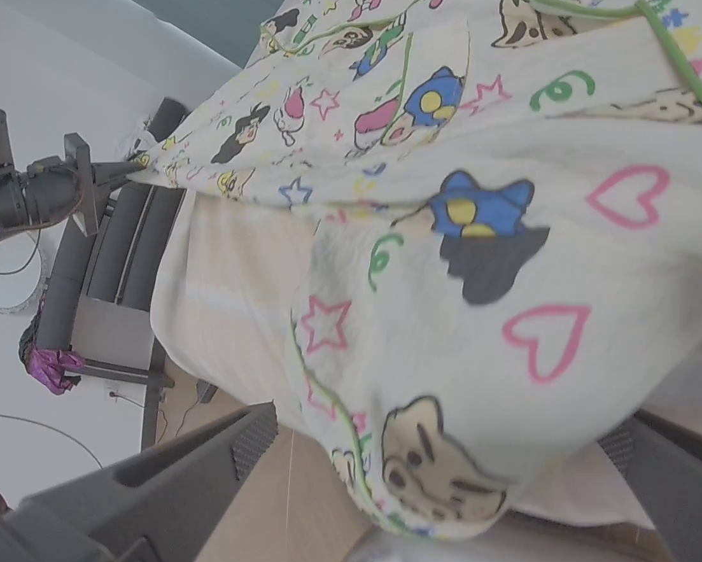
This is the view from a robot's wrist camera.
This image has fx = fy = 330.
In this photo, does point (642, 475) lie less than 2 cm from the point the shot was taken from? no
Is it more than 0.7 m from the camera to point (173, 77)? yes
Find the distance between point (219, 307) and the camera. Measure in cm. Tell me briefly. Point (219, 307) has a depth from the camera of 26.8 cm.
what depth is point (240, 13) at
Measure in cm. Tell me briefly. Point (240, 13) lies at roughly 157.4 cm from the camera.
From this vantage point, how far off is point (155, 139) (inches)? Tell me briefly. The camera sees point (155, 139) at a depth of 67.1 in.
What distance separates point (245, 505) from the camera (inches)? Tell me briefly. Point (245, 505) has a depth from the camera of 39.1 in.
